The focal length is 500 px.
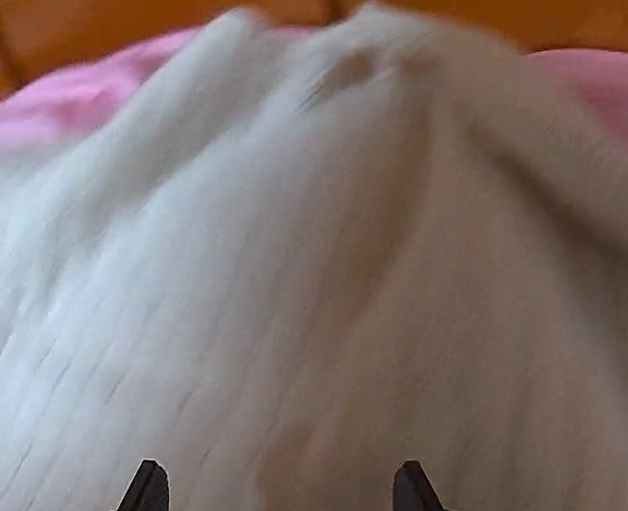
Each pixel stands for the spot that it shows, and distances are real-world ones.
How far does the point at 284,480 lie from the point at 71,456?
0.078m

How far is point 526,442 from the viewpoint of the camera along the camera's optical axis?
123 mm

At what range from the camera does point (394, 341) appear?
14.6 cm

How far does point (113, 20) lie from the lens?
39.6cm

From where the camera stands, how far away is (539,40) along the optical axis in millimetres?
331

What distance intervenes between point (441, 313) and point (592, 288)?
0.196 ft

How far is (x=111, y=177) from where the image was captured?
20.8cm

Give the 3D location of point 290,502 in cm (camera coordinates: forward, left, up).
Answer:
(12.2, 0.6, -6.6)

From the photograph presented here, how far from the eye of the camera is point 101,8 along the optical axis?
1.271 feet

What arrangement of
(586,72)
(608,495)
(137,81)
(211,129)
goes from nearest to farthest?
(608,495)
(211,129)
(586,72)
(137,81)

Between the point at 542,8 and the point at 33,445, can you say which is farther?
the point at 542,8

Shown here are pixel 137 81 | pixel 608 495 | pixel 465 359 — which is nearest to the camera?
pixel 608 495

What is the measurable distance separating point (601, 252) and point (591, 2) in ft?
0.821

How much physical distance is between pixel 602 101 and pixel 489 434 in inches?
8.44

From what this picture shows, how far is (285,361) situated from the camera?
15.1 centimetres

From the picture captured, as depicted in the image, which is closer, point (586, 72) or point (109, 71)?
point (586, 72)

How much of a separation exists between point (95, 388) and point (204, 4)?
13.27 inches

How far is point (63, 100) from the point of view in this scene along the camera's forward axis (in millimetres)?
370

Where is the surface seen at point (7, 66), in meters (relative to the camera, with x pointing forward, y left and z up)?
(0.443, 0.322, 0.223)

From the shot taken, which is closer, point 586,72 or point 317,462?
point 317,462

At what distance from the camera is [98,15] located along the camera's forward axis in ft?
1.288

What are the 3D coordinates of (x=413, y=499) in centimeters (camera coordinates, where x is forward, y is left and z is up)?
(9.6, -2.2, -5.1)

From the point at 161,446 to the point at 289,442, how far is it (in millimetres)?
41
